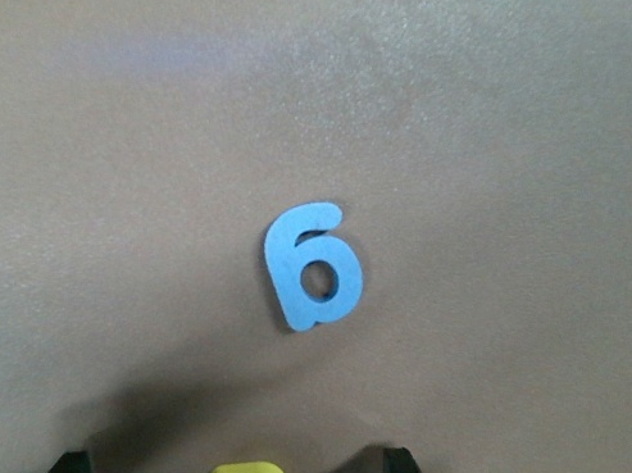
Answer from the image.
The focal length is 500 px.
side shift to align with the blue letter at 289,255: 0.016 meters to the right
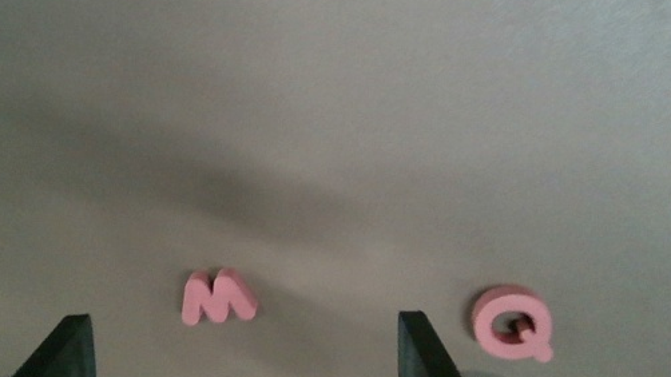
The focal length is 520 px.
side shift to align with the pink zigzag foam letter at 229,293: 0.013 meters to the left
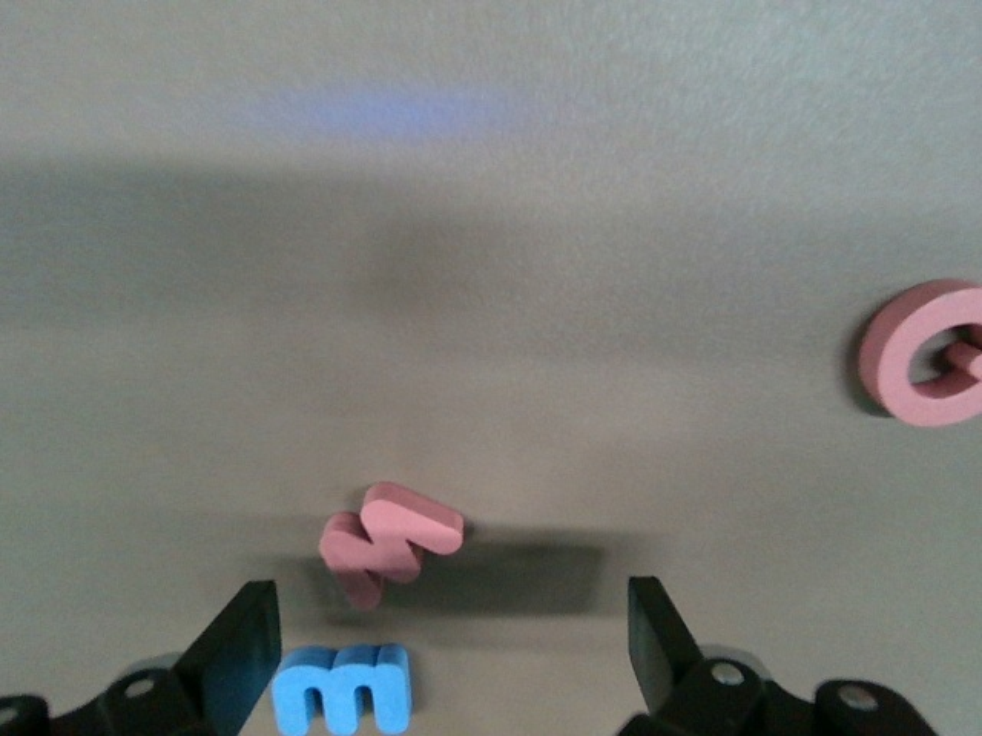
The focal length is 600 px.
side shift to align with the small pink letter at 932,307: 0.103 meters to the right
